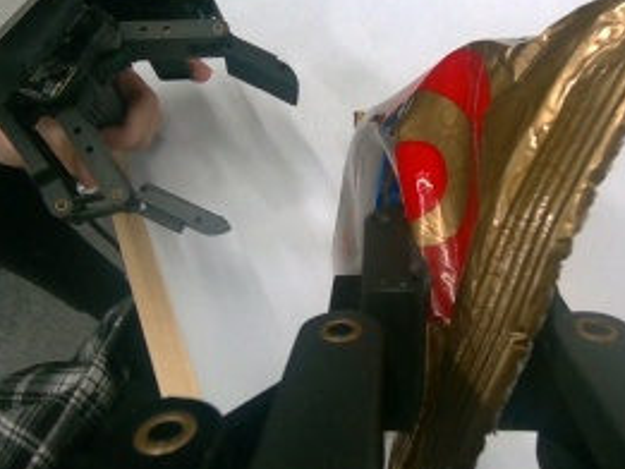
[request] For the log: distance between the pleated bag at pixel (518,156) and the surface at (17,329) in m?
[reply] The surface at (17,329) lies at a distance from the pleated bag at pixel (518,156) of about 1.41 m.
[request] For the log: distance between the surface at (183,209) and the surface at (590,340) in m?
[reply] The surface at (590,340) lies at a distance from the surface at (183,209) of about 0.19 m.
[request] For the log: distance between the surface at (252,89) and the surface at (326,56) in m?
[reply] The surface at (326,56) lies at a distance from the surface at (252,89) of about 0.05 m.
[request] For the log: distance between the surface at (592,333) and the surface at (87,56) in m?
[reply] The surface at (87,56) lies at a distance from the surface at (592,333) of about 0.24 m.
[request] Looking at this photo, what's the depth of the surface at (183,209) in m?
[reply] The depth of the surface at (183,209) is 0.24 m.
[request] Estimate the camera's range to the surface at (590,340). I need it in m.
[reply] From the viewpoint of this photo, the surface at (590,340) is 0.07 m away.
